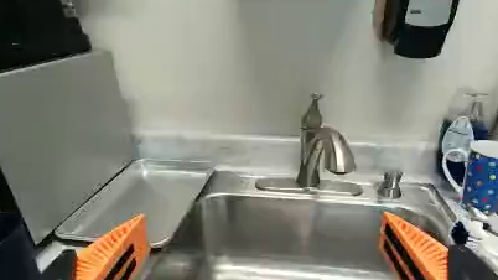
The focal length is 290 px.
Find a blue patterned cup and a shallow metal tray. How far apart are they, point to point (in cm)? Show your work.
Blue patterned cup: at (493, 161), depth ≈ 52.1 cm
Shallow metal tray: at (160, 191), depth ≈ 66.6 cm
Offset across the image ≈ 64.7 cm
Depth offset = 66.6 − 52.1 = 14.5 cm
Total distance = √(offset across the image² + depth offset²) = √(64.7² + 14.5²) = 66.3 cm
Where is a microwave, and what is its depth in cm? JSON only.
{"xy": [25, 141], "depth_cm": 43.8}
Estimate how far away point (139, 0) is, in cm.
64.4
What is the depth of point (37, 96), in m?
0.459
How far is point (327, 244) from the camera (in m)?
0.648
